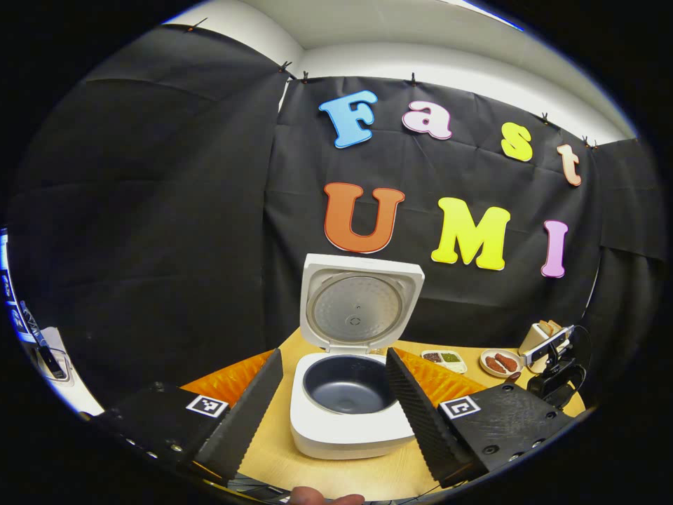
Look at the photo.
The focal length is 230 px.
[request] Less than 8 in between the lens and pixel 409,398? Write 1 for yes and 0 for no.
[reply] 1
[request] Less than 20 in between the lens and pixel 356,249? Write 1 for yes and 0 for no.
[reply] 0
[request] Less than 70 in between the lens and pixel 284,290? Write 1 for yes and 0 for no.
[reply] 1
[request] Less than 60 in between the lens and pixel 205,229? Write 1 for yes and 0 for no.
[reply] 1
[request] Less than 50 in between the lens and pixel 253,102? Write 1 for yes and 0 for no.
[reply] 1
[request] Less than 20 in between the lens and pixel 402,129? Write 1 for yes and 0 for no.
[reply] 0
